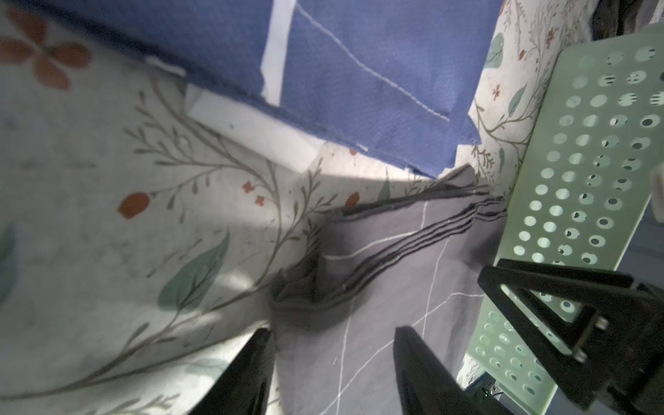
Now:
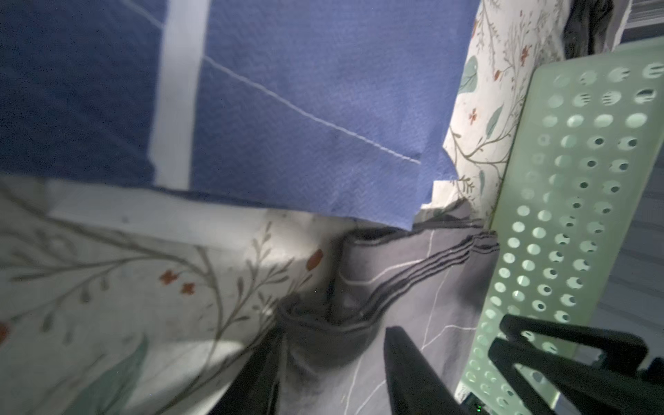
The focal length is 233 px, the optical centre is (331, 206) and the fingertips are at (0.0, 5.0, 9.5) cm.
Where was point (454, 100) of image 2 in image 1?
[480, 72]
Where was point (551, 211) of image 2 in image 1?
[569, 189]
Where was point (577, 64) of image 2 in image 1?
[604, 45]
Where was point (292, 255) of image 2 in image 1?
[335, 192]
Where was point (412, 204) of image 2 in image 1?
[440, 155]
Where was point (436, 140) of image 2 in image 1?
[462, 105]
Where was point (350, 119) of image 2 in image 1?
[393, 72]
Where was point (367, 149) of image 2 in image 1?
[405, 100]
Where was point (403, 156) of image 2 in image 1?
[434, 112]
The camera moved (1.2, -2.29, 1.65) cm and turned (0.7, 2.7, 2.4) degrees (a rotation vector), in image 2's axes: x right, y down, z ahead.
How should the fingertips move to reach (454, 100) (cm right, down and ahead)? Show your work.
In image 1: (480, 72)
Lens distortion: small
Corrected for the turn = (480, 72) rotated by (-0.7, -2.7, -2.4) degrees = (459, 74)
Parallax in y = 74 - 100 = -26 px
Pixels from centre = 74 - 206 = -132 px
Depth = (focal length × move down - pixels from centre × move ahead) / parallax = (233 × (-2.29) - (-132) × 1.65) / (-26) = (-533.57 - (-217.8)) / (-26) = -315.77 / (-26) = 12.1 cm
Right of the camera ≈ 6.4 cm
Down from the camera ≈ -5.2 cm
From the fingertips = (right, down, depth) - fingertips = (6.4, -5.2, 12.1) - (0.0, 5.0, 9.5) = (6.4, -10.2, 2.6) cm
Would closing now pinch that exact spot? no
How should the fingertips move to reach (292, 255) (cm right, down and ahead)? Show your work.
In image 1: (335, 192)
Lens distortion: small
Corrected for the turn = (335, 192) rotated by (-0.7, -2.7, -2.4) degrees = (323, 195)
Parallax in y = 195 - 255 = -60 px
Pixels from centre = 195 - 206 = -11 px
Depth = (focal length × move down - pixels from centre × move ahead) / parallax = (233 × (-2.29) - (-11) × 1.65) / (-60) = (-533.57 - (-18.15)) / (-60) = -515.42 / (-60) = 8.6 cm
Right of the camera = (x - centre x) × depth / focal length = (292 - 331) × 8.6 / 233 = -1.4 cm
Down from the camera = (y - centre y) × depth / focal length = (255 - 206) × 8.6 / 233 = 1.8 cm
From the fingertips = (right, down, depth) - fingertips = (-1.4, 1.8, 8.6) - (0.0, 5.0, 9.5) = (-1.4, -3.2, -0.9) cm
Would closing now pinch that exact spot? no
